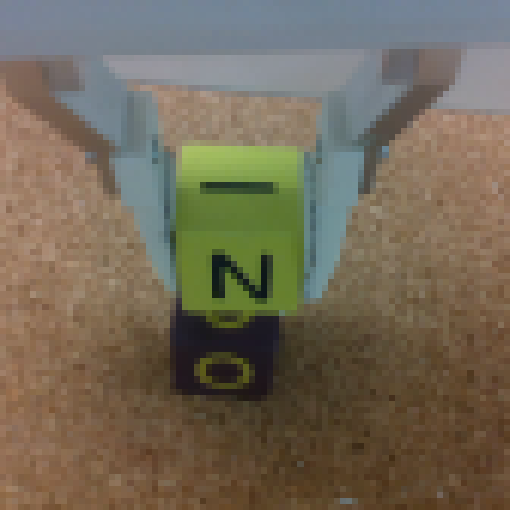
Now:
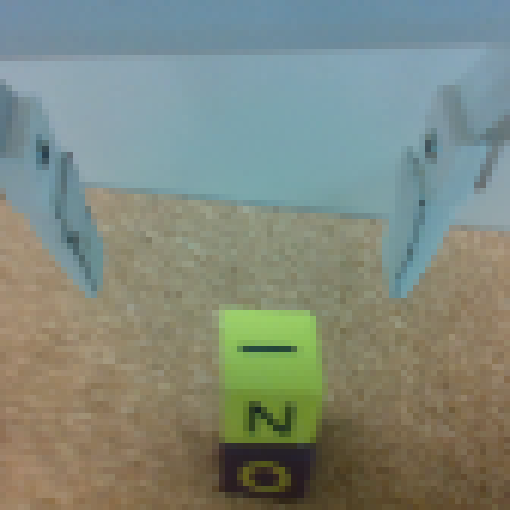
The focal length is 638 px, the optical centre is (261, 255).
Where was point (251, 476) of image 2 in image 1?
[210, 371]
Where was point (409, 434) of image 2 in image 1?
[389, 325]
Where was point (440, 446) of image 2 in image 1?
[423, 336]
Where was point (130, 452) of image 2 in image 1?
[73, 352]
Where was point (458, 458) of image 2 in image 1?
[443, 348]
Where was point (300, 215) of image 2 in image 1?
[267, 102]
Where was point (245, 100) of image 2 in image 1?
out of view
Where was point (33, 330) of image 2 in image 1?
out of view
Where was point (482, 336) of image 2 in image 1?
[470, 223]
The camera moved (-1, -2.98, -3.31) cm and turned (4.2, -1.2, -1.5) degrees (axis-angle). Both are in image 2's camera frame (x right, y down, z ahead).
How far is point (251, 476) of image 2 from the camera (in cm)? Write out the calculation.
Match in image 1: (210, 371)
Lens distortion: small
With the camera's turn undone = (210, 371) rotated by (-4.2, 1.2, 1.5) degrees = (219, 419)
Shift in y = 419 - 476 = -57 px
Pixels from centre = 419 - 255 = 164 px
Depth = (focal length * move down - pixels from centre * move ahead) / shift = (638 * (-2.98) - 164 * (-3.31)) / (-57) = (-1901.24 - (-542.84)) / (-57) = -1358.4 / (-57) = 23.8 cm
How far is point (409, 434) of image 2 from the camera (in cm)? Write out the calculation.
Match in image 1: (389, 325)
Lens distortion: small
With the camera's turn undone = (389, 325) rotated by (-4.2, 1.2, 1.5) degrees = (402, 377)
Shift in y = 377 - 434 = -57 px
Pixels from centre = 377 - 255 = 122 px
Depth = (focal length * move down - pixels from centre * move ahead) / shift = (638 * (-2.98) - 122 * (-3.31)) / (-57) = (-1901.24 - (-403.82)) / (-57) = -1497.42 / (-57) = 26.3 cm
